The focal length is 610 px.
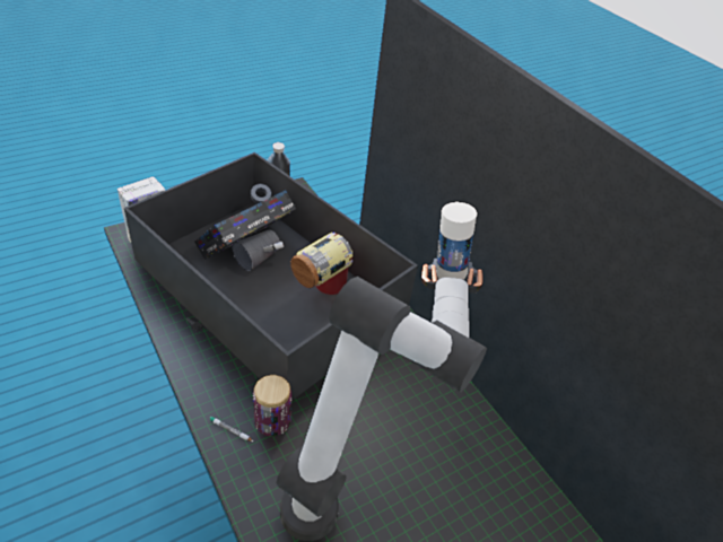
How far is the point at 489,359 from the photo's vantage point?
1.749 meters

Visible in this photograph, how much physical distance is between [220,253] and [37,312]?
47.94 inches

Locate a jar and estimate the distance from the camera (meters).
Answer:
(321, 260), 1.363 meters

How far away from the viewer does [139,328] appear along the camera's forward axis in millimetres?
2402

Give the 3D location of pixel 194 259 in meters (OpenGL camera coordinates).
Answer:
(-0.439, 0.031, -1.601)

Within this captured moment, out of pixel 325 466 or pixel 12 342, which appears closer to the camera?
pixel 325 466

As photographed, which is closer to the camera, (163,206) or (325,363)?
(325,363)

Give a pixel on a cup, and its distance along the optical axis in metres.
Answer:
(254, 248), 1.546 metres

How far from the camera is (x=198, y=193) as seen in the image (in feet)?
5.286

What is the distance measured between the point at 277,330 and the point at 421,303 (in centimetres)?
67.3

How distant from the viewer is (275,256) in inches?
64.44

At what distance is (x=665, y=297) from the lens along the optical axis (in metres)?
1.168

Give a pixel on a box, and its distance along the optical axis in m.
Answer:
(244, 224), 1.501 m

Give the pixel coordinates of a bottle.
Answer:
(455, 241)

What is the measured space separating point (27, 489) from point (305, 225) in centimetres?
122.7

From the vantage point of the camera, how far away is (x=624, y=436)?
4.508 feet

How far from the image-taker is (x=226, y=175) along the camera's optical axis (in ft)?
5.418

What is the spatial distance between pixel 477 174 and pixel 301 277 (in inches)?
20.90

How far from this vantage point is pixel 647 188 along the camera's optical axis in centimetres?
113.2

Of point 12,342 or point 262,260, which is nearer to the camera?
point 262,260

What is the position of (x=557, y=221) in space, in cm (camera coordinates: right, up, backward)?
(43.8, 11.0, -135.7)
